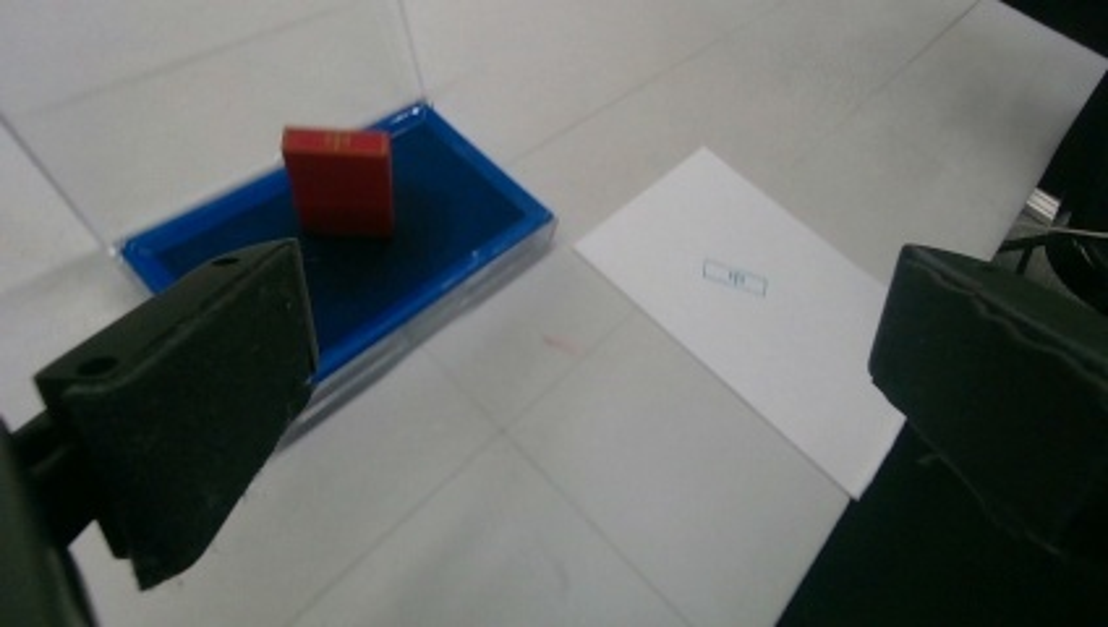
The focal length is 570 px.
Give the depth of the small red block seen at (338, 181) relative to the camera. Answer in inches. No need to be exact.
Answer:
Approximately 7 inches.
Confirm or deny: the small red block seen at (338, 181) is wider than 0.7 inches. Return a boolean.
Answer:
True
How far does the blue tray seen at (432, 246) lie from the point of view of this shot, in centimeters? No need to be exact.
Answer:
Close to 22 centimeters.
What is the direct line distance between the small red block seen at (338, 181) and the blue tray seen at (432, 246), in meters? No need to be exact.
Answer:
Roughly 0.04 meters.
